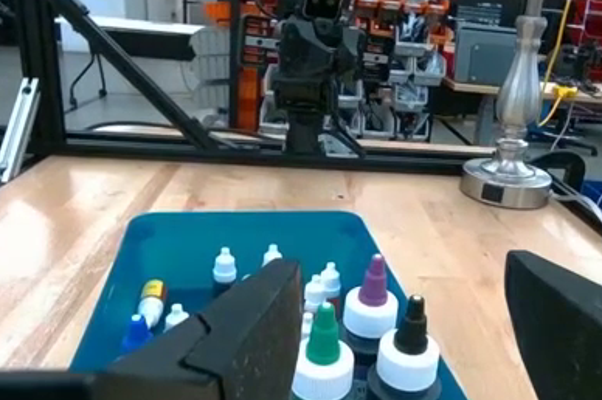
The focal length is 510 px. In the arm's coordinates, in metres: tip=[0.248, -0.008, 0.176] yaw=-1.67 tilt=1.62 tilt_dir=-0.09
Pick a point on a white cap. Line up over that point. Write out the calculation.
White cap: at (408, 372)
Spot straight below the gripper: below the image
Gap right in the image ≈ 0.018 m
Gap up in the image ≈ 0.081 m
Image right, in the arm's axes = (cos(yaw), sin(yaw)) = (cos(-1.67), sin(-1.67)) = (-0.099, -0.995)
Image up, in the arm's axes = (-sin(yaw), cos(yaw)) = (0.995, -0.099)
Move = gap right × image right + gap up × image up = 0.018 × (-0.099, -0.995) + 0.081 × (0.995, -0.099) = (0.079, -0.026) m
Goal = tip + move = (0.248, -0.008) + (0.079, -0.026) = (0.327, -0.034) m
Length of the move = √(0.079² + (-0.026)²) = 0.083 m
Lined up to begin with (within 0.02 m)? 0.083 ≥ 0.02, so no
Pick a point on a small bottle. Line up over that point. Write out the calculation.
Small bottle: at (225, 273)
Spot straight below the gripper: below the image
Gap right in the image ≈ -0.101 m
Gap up in the image ≈ 0.245 m
Image right, in the arm's axes = (cos(yaw), sin(yaw)) = (cos(-1.67), sin(-1.67)) = (-0.099, -0.995)
Image up, in the arm's axes = (-sin(yaw), cos(yaw)) = (0.995, -0.099)
Move = gap right × image right + gap up × image up = -0.101 × (-0.099, -0.995) + 0.245 × (0.995, -0.099) = (0.254, 0.076) m
Goal = tip + move = (0.248, -0.008) + (0.254, 0.076) = (0.502, 0.068) m
Length of the move = √(0.254² + 0.076²) = 0.265 m
Lined up to begin with (within 0.02 m)? 0.265 ≥ 0.02, so no
